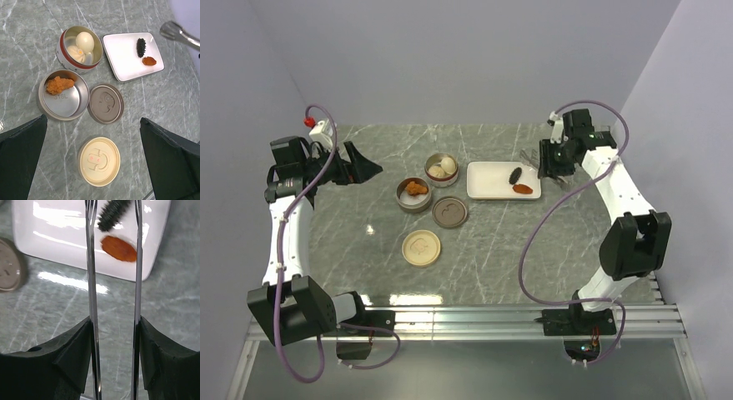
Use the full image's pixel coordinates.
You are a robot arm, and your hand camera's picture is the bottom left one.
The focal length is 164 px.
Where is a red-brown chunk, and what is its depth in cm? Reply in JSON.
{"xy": [118, 248], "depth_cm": 26.6}
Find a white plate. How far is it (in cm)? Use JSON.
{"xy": [51, 229], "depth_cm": 29.0}
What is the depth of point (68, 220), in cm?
28.0
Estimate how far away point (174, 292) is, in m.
0.30
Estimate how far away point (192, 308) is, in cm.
30.1
